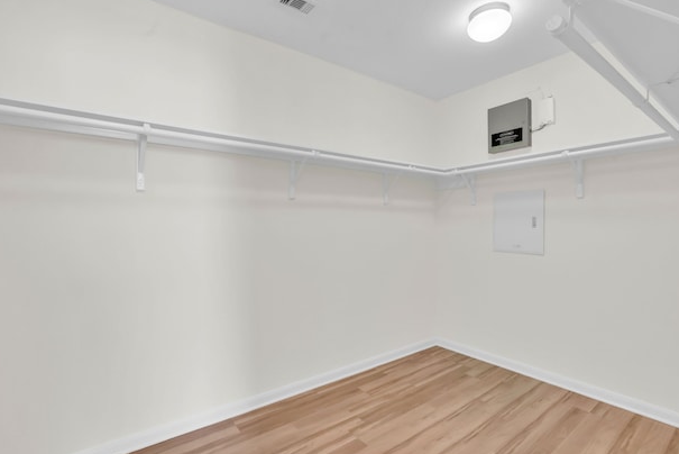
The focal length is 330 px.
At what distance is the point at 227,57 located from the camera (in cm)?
207

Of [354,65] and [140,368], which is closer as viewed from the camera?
[140,368]

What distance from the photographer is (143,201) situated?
1780 millimetres

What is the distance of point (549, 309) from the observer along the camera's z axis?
2535mm

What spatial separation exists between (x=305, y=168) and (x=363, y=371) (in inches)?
65.4

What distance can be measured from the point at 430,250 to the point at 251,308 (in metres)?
1.87

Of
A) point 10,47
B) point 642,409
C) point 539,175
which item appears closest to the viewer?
point 10,47

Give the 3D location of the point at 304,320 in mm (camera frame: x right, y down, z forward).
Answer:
(-251, 669, 2380)

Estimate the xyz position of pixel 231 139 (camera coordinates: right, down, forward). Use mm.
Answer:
(-624, -502, 1927)

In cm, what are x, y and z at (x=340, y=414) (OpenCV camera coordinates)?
(1, 117, 209)

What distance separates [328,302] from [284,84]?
1588mm

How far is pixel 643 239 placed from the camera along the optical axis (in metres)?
2.12

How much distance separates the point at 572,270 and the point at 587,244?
0.68 feet

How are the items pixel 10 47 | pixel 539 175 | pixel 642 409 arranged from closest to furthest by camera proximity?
pixel 10 47, pixel 642 409, pixel 539 175

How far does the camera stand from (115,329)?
1.69 meters

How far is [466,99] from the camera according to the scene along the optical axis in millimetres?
3068

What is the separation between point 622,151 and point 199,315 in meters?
2.77

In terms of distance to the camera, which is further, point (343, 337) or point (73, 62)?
point (343, 337)

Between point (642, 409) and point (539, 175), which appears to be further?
point (539, 175)

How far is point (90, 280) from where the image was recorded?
5.37ft

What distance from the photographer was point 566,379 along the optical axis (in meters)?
2.42

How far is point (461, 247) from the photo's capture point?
3.12 metres

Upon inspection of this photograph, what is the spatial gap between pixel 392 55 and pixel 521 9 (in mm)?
833
